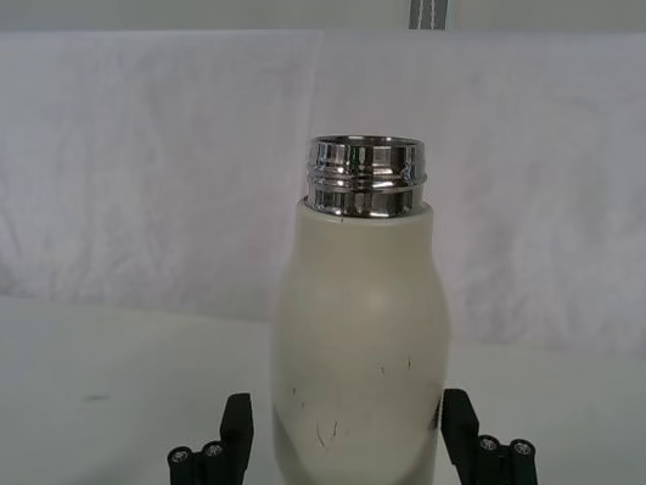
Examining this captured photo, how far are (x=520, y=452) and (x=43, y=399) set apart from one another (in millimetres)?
388

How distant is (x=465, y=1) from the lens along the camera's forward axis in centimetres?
67.0

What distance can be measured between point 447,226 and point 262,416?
28.5cm

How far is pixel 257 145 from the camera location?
53.5cm

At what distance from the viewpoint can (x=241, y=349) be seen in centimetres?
47.8

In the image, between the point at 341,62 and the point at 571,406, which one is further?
the point at 341,62

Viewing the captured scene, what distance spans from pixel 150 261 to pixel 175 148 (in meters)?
0.15

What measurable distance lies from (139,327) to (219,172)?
0.635 feet

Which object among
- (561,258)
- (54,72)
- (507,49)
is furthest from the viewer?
(54,72)

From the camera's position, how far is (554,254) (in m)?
0.51

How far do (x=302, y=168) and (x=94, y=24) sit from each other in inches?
19.85

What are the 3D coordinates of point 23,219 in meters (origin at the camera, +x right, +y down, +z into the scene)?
(-0.388, -0.029, 0.622)

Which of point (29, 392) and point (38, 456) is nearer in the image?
point (38, 456)

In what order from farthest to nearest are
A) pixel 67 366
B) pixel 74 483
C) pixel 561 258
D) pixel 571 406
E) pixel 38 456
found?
pixel 561 258 → pixel 67 366 → pixel 571 406 → pixel 38 456 → pixel 74 483

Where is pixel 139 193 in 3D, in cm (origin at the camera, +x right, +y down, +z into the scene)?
(-22.2, -5.9, 58.1)

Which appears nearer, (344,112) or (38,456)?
(38,456)

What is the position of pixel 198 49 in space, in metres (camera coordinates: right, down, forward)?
(-0.134, -0.209, 0.522)

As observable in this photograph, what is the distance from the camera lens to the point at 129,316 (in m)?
0.55

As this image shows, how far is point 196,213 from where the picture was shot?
1.885ft

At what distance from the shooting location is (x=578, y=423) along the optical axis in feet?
1.20

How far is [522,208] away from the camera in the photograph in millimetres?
507

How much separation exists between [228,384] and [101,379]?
0.11m

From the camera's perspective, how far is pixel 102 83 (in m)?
0.55
